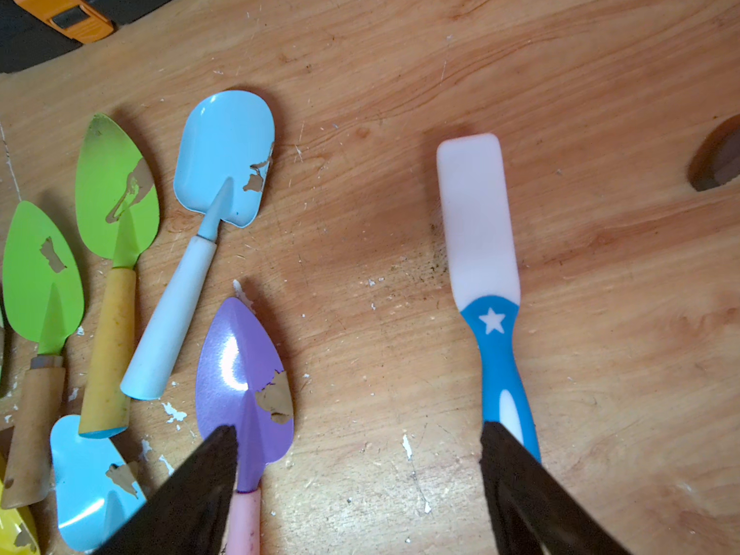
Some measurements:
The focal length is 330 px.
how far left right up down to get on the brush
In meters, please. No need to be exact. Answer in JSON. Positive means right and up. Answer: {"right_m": 0.06, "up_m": 0.02}
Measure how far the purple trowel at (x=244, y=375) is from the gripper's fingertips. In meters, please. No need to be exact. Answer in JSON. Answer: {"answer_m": 0.15}
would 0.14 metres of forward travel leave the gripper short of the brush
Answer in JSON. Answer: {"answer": false}
